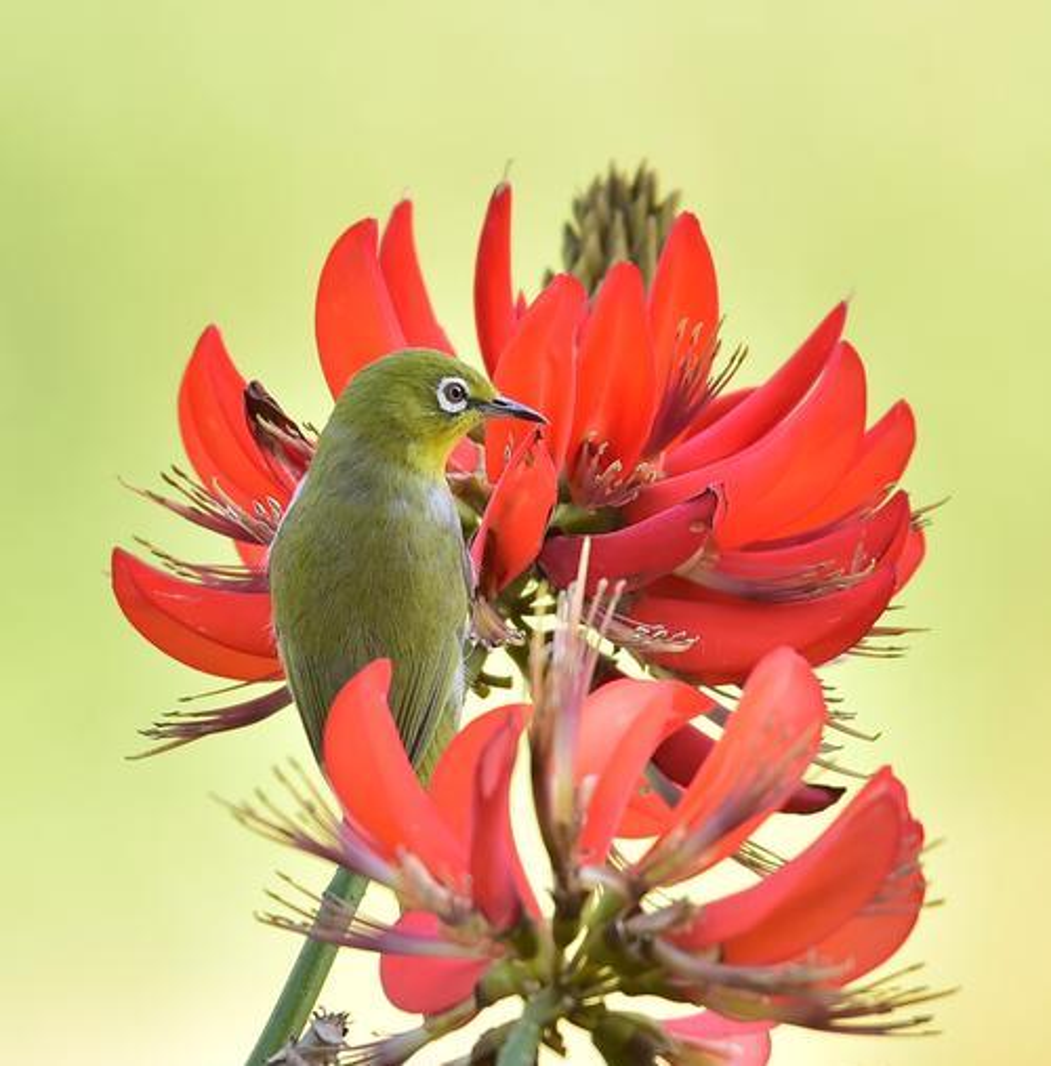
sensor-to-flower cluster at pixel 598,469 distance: 570 mm
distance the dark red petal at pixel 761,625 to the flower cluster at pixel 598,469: 40 mm
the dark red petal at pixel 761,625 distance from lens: 551 mm
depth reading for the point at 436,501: 564 mm
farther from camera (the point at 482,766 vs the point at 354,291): The point at 354,291
